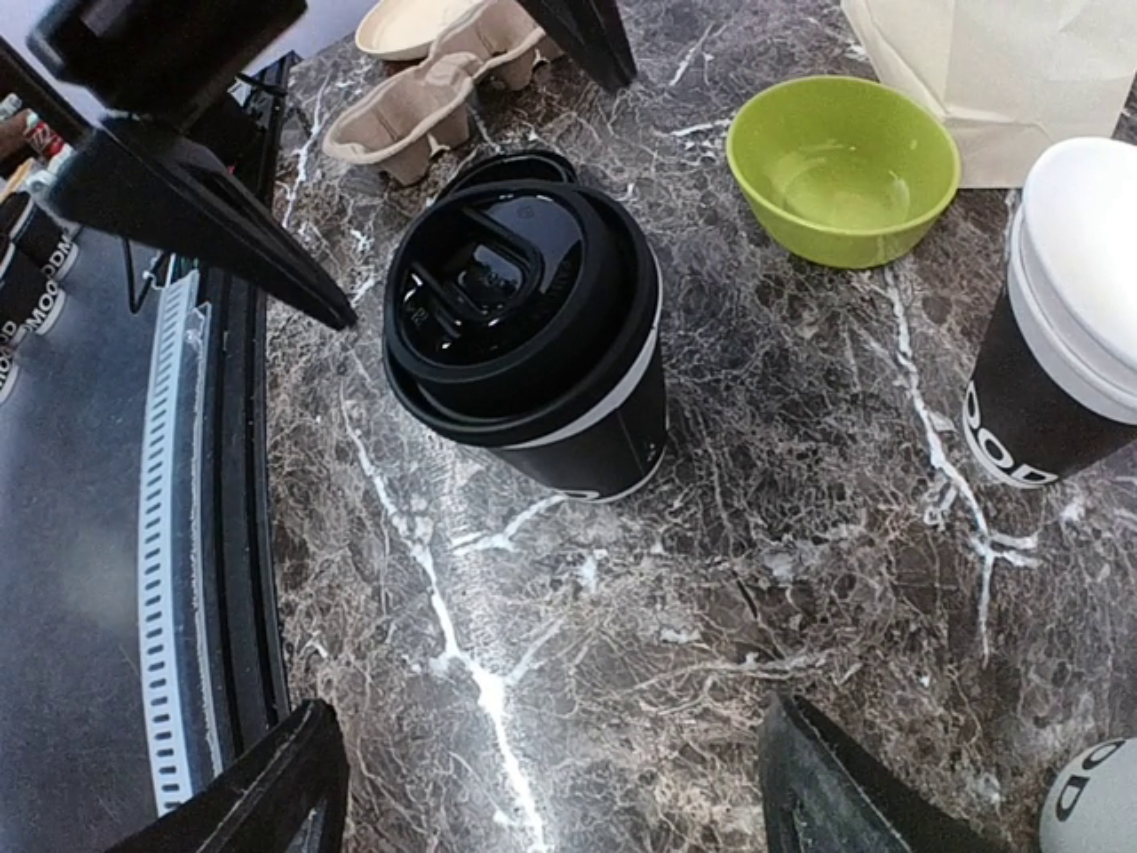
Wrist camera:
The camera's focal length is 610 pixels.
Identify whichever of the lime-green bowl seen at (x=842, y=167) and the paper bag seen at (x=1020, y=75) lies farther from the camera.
The lime-green bowl
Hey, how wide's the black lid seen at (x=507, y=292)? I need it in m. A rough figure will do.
About 0.07 m
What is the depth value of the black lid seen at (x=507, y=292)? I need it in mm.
About 167 mm
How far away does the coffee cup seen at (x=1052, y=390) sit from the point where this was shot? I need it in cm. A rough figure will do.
About 14 cm
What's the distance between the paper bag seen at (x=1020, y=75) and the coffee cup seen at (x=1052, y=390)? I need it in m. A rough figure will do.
About 0.17 m
